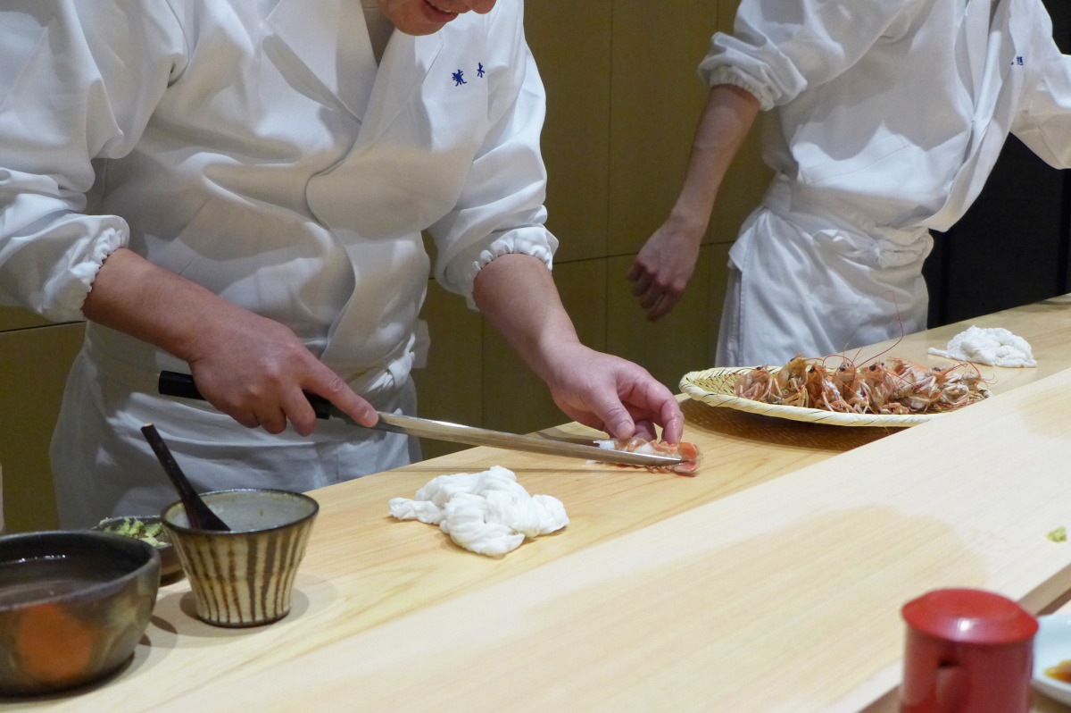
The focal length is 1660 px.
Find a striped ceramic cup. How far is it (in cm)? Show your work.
Position in the image: (243, 553)
Edges: (198, 617), (287, 492)
Size in pixels = √((287 − 198)² + (617 − 492)²) = 153 px
True size ≈ 10.0 cm
Distance from the camera = focal length × true size / size in pixels = 1660 × 10.0 / 153 = 108.5 cm
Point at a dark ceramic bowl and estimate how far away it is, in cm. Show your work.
Position in the image: (162, 536)
Edges: (108, 518), (181, 565)
Size in pixels = √((181 − 108)² + (565 − 518)²) = 87 px
True size ≈ 6.0 cm
Distance from the camera = focal length × true size / size in pixels = 1660 × 6.0 / 87 = 114.5 cm
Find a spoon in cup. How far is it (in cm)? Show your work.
Position in the image: (182, 484)
Edges: (144, 425), (212, 529)
Size in pixels = √((212 − 144)² + (529 − 425)²) = 124 px
True size ≈ 8.2 cm
Distance from the camera = focal length × true size / size in pixels = 1660 × 8.2 / 124 = 109.8 cm
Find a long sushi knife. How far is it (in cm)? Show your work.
Position in the image: (449, 431)
Edges: (157, 384), (680, 461)
Size in pixels = √((680 − 157)² + (461 − 384)²) = 529 px
True size ≈ 44.2 cm
Distance from the camera = focal length × true size / size in pixels = 1660 × 44.2 / 529 = 138.7 cm
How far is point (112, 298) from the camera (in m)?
1.37
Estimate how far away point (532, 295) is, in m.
1.65
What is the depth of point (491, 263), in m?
1.69
